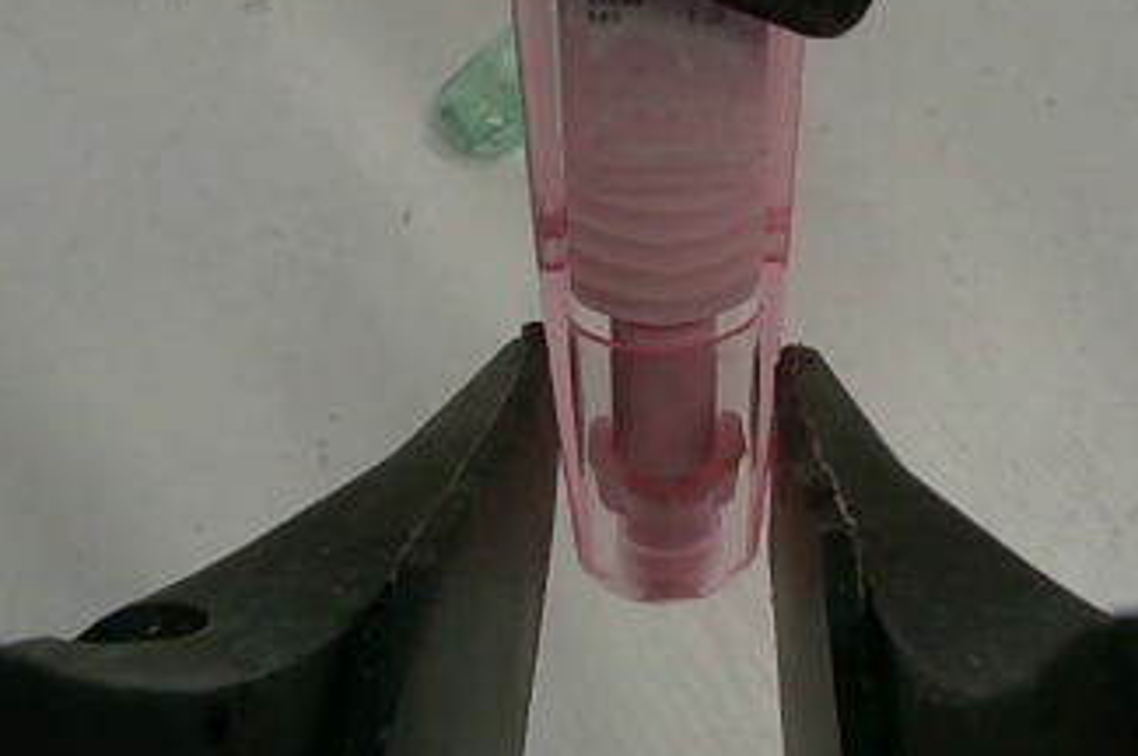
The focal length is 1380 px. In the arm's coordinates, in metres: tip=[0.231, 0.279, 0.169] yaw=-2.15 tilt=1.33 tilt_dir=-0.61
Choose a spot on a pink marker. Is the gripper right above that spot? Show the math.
Pink marker: at (653, 243)
Spot straight below the gripper: (664, 380)
Error right in the picture ≈ -0.003 m
Error up in the picture ≈ 0.005 m
Picture right, in the arm's axes = (cos(yaw), sin(yaw)) = (cos(-2.15), sin(-2.15)) = (-0.547, -0.837)
Picture up, in the arm's axes = (-sin(yaw), cos(yaw)) = (0.837, -0.547)
Move = error right · picture right + error up · picture up = -0.003 · (-0.547, -0.837) + 0.005 · (0.837, -0.547) = (0.006, 0.000) m
Target = tip + move = (0.231, 0.279) + (0.006, 0.000) = (0.237, 0.279) m
Length of the move = √(0.006² + 0.000²) = 0.006 m
Lined up (within 0.02 m)? 0.006 < 0.02, so yes
